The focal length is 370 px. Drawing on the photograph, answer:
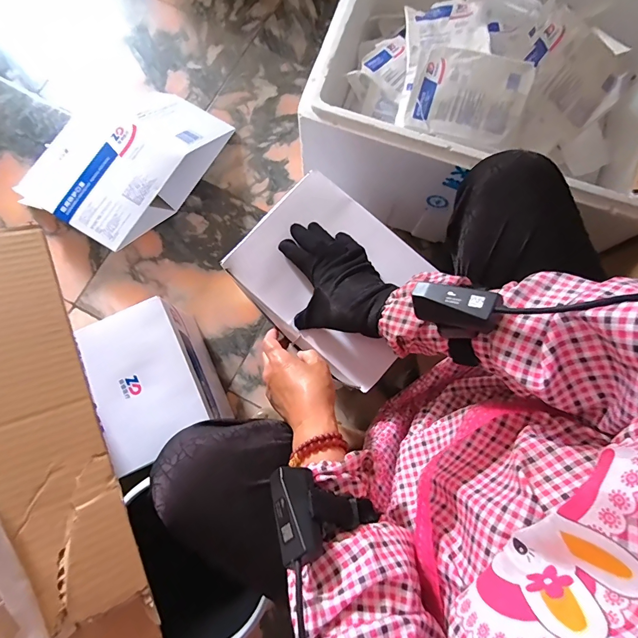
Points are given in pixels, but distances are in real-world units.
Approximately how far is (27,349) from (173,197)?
60.7cm

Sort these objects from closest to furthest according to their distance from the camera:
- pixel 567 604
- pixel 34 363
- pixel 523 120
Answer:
pixel 567 604 < pixel 34 363 < pixel 523 120

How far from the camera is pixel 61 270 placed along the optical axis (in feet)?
2.764

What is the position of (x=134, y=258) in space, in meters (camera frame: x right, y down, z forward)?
(-0.422, -0.138, 0.854)

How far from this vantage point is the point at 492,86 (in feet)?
1.796

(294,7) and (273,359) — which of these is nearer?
(273,359)

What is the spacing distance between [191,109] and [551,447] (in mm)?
966

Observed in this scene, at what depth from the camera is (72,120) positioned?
0.895 m

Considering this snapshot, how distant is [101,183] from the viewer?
0.780m

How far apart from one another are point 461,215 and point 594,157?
440 mm

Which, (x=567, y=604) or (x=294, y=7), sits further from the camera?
(x=294, y=7)

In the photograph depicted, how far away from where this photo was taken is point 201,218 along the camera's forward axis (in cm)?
87.1

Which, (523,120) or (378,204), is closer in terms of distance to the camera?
(523,120)

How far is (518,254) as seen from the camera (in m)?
0.425

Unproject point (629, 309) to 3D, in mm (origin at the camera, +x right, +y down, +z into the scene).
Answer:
(200, -6, 239)

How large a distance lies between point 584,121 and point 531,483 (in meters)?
0.590

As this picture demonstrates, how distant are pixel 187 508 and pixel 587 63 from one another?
2.607 feet

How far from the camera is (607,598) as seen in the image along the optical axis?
195 millimetres

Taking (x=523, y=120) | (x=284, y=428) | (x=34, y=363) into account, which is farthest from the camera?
(x=523, y=120)

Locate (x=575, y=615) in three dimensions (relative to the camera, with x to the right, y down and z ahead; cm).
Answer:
(13.4, 15.5, 19.4)

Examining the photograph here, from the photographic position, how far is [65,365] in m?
0.351

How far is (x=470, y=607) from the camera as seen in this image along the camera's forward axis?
23.6 centimetres

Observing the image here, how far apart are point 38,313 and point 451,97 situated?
612 mm
